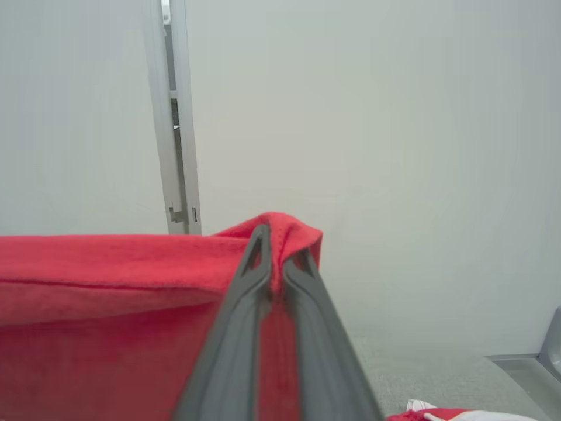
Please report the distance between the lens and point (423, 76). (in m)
0.608 metres.
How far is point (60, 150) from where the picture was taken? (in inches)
24.8 inches.
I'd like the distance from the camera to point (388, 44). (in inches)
23.2 inches.
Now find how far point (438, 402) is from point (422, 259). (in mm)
413 millimetres.
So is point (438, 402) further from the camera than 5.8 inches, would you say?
Yes.
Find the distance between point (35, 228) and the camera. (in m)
0.682 metres.
